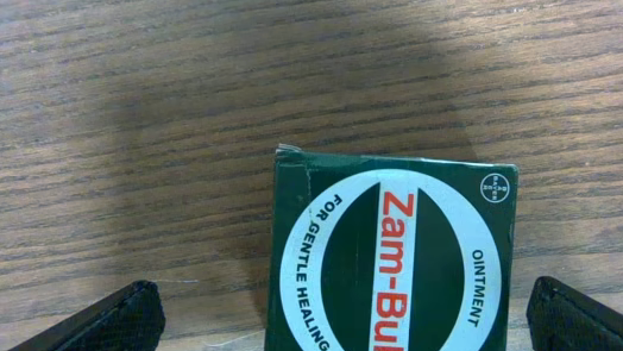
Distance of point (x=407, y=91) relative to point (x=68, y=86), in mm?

113 millimetres.

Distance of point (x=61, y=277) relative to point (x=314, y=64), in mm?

108 millimetres.

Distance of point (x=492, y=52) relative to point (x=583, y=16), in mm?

33 millimetres.

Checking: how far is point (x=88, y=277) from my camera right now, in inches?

5 inches.

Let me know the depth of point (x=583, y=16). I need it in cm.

12 centimetres.

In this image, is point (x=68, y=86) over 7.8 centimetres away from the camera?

Yep.

